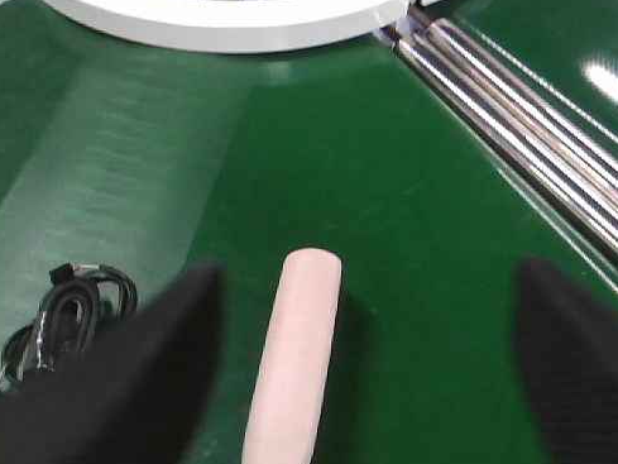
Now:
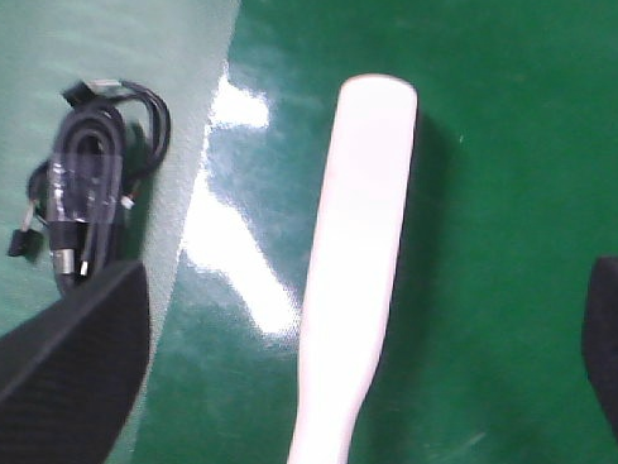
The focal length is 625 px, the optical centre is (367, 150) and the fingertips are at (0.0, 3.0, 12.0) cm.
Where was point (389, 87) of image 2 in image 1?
[322, 255]
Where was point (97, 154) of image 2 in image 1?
[76, 316]
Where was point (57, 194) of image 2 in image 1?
[38, 342]
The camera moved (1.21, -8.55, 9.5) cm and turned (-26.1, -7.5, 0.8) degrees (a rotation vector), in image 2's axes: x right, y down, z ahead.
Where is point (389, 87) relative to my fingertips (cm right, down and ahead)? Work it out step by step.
In image 1: (322, 255)
Lens distortion: small
With the camera's turn undone = (322, 255) rotated by (26.1, 7.5, -0.8) degrees = (405, -36)
Parallax in y = -36 - 87 = -123 px
Pixels from centre = -36 - 150 = -186 px
Depth = (focal length * move down - pixels from centre * move ahead) / parallax = (625 * (-8.55) - (-186) * 9.5) / (-123) = (-5343.75 - (-1767)) / (-123) = -3576.75 / (-123) = 29.1 cm
Right of the camera = (x - centre x) * depth / focal length = (389 - 367) * 29.1 / 625 = 1.0 cm
Down from the camera = (y - centre y) * depth / focal length = (87 - 150) * 29.1 / 625 = -2.9 cm
From the fingertips = (right, down, depth) - fingertips = (1.0, -2.9, 29.1) - (0.0, 3.0, 12.0) = (1.0, -5.9, 17.1) cm
Is that point where the fingertips would close? no
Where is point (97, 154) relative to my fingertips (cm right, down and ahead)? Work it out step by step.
In image 1: (76, 316)
Lens distortion: small
With the camera's turn undone = (76, 316) rotated by (26.1, 7.5, -0.8) degrees = (175, 28)
Parallax in y = 28 - 154 = -126 px
Pixels from centre = 28 - 150 = -122 px
Depth = (focal length * move down - pixels from centre * move ahead) / parallax = (625 * (-8.55) - (-122) * 9.5) / (-126) = (-5343.75 - (-1159)) / (-126) = -4184.75 / (-126) = 33.2 cm
Right of the camera = (x - centre x) * depth / focal length = (97 - 367) * 33.2 / 625 = -14.3 cm
Down from the camera = (y - centre y) * depth / focal length = (154 - 150) * 33.2 / 625 = 0.2 cm
From the fingertips = (right, down, depth) - fingertips = (-14.3, 0.2, 33.2) - (0.0, 3.0, 12.0) = (-14.3, -2.8, 21.2) cm
Is that point where the fingertips would close? no
